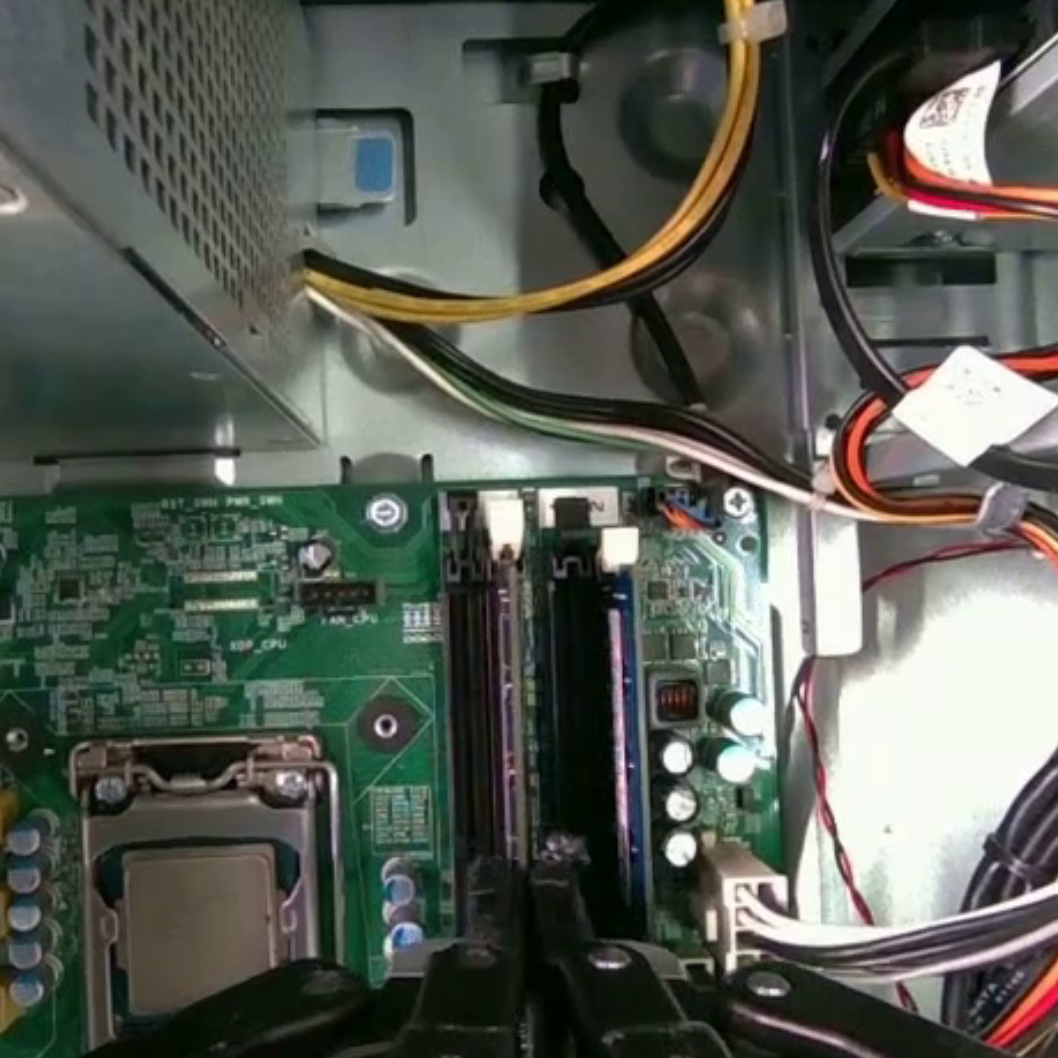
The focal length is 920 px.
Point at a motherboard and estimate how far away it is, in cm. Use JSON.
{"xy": [144, 646], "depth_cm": 18.6}
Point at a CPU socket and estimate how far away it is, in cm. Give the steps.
Position in the image: (199, 897)
Edge pixels: (83, 893), (342, 875)
Size in pixels = √((342 - 83)² + (893 - 875)²) = 260 px
Physical size ≈ 5.1 cm
Depth = focal length × physical size / size in pixels = 920 × 5.1 / 260 = 18.0 cm
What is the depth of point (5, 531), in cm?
18.6
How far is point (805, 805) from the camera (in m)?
0.197
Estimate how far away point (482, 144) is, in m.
0.202
